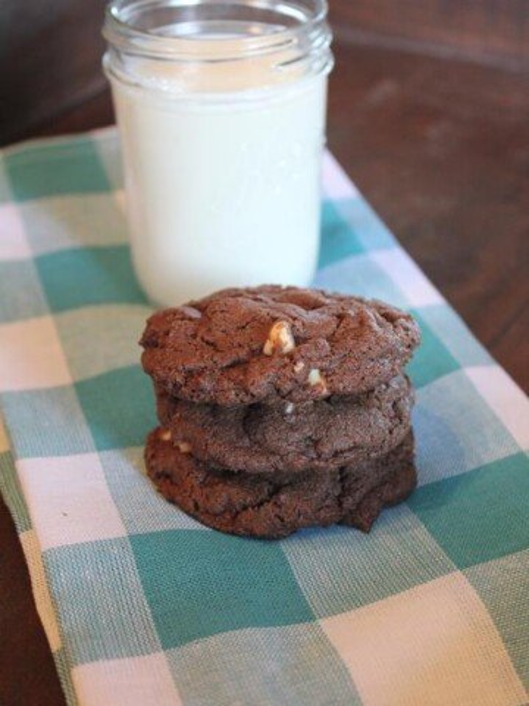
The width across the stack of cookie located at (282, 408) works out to 72 mm.
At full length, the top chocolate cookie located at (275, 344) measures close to 79 mm.
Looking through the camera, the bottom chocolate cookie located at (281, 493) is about 422 mm away.
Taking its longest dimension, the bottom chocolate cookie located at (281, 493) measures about 73 mm.
